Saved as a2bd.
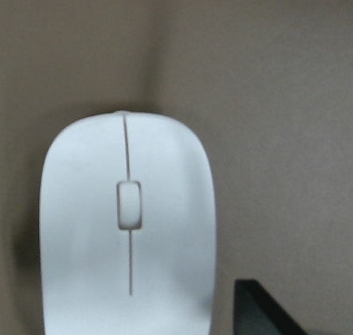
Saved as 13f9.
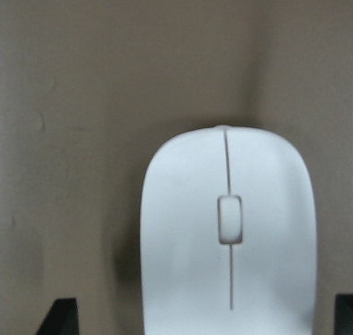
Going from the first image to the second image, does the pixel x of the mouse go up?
yes
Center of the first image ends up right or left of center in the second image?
right
